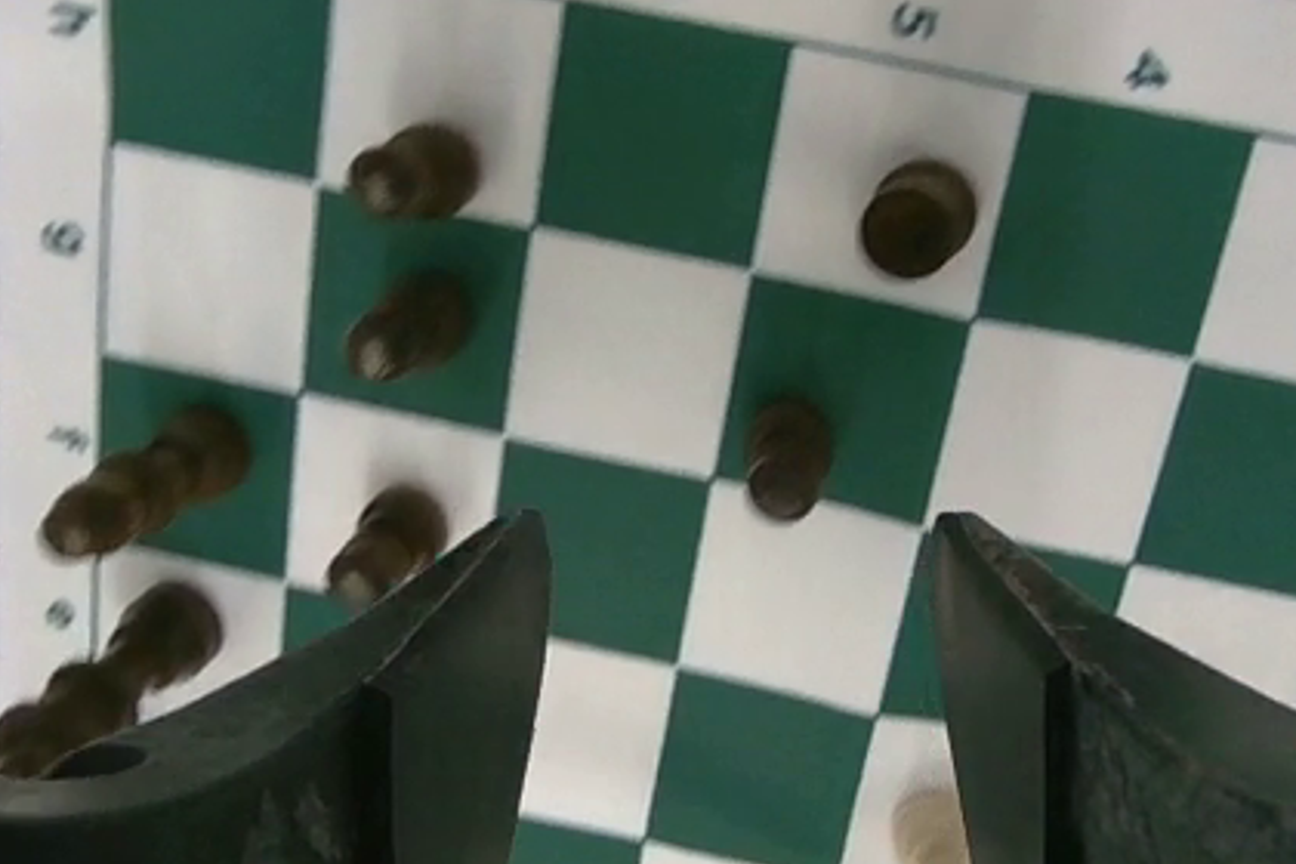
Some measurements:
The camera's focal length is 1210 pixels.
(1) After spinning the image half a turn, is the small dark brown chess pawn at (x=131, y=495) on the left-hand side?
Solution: no
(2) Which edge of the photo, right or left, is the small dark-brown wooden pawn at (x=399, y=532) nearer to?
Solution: left
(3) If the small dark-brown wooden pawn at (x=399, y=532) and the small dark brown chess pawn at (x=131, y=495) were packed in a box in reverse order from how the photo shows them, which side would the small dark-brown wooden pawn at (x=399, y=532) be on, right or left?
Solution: left
